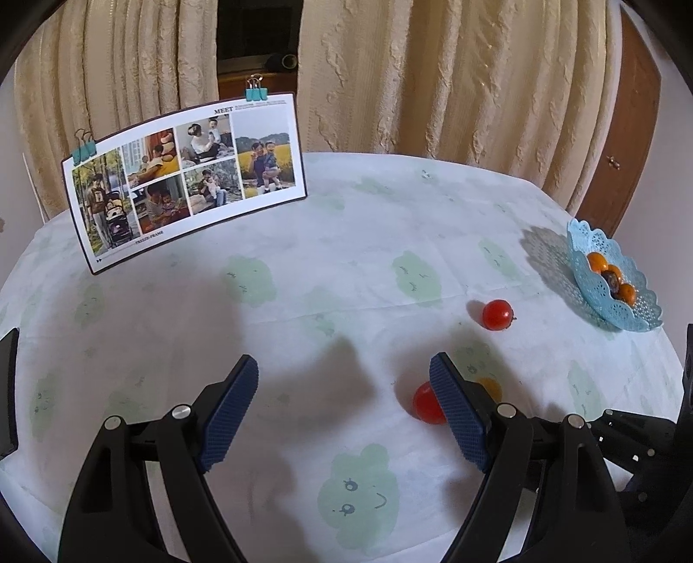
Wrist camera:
I want to know how far pixel 250,179 is from the camera. -> 28.4 centimetres
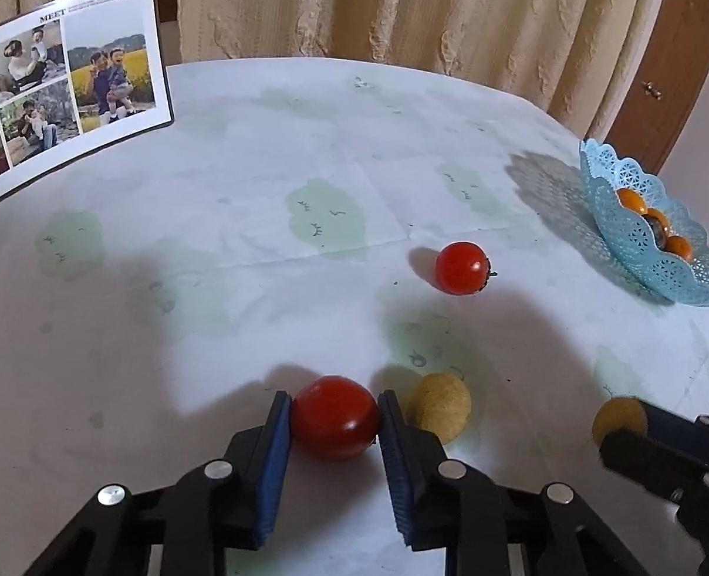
I want to know how far pixel 611,128 is from the camera. -> 118.0 centimetres
